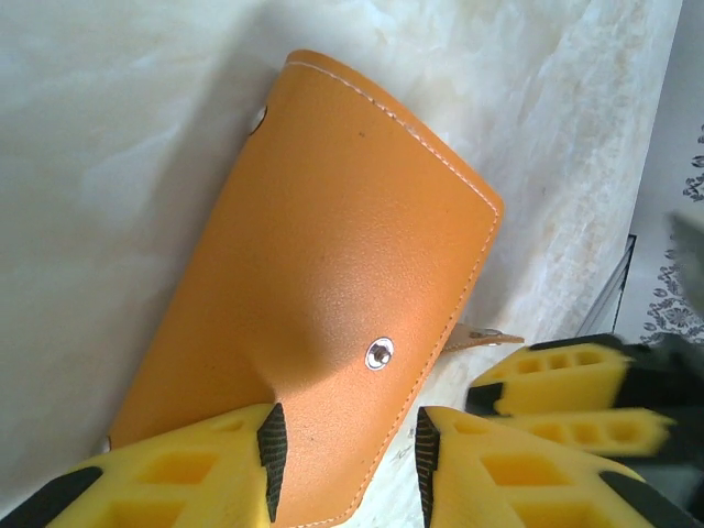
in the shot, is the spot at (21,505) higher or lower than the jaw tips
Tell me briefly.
The spot at (21,505) is lower in the shot.

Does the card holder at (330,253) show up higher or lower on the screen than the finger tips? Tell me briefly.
The card holder at (330,253) is higher in the photo.

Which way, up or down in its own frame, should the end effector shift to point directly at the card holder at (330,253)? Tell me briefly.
It's up in the gripper's frame.

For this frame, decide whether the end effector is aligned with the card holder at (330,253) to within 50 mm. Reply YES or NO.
YES

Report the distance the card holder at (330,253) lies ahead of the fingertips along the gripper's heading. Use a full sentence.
Projected onto the approach axis, the distance from the fingertips to the card holder at (330,253) comes to 0.4 in.

